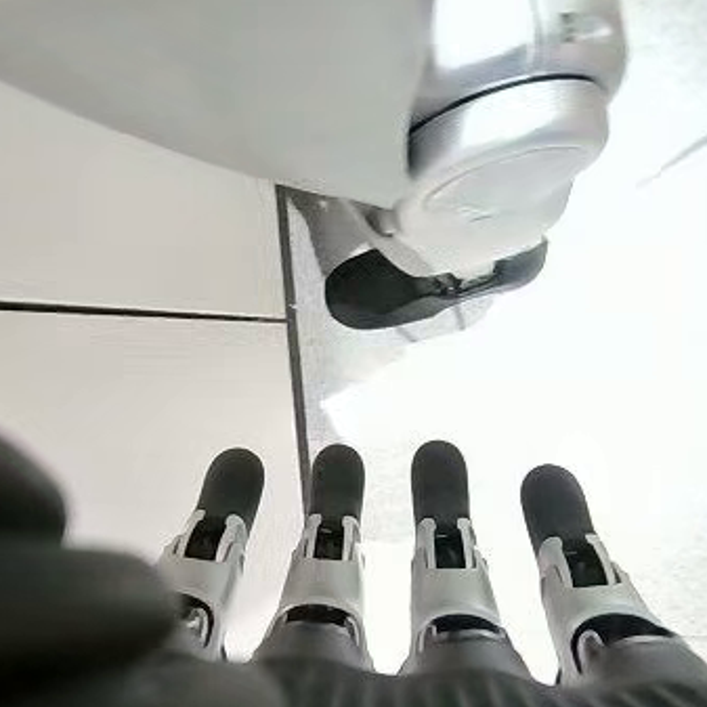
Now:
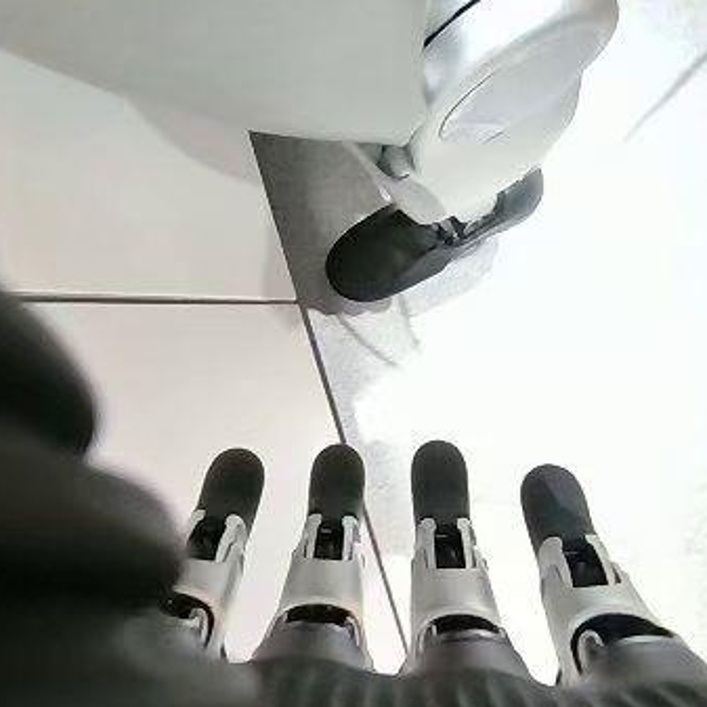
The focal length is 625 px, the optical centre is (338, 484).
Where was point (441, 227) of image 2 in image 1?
[437, 280]
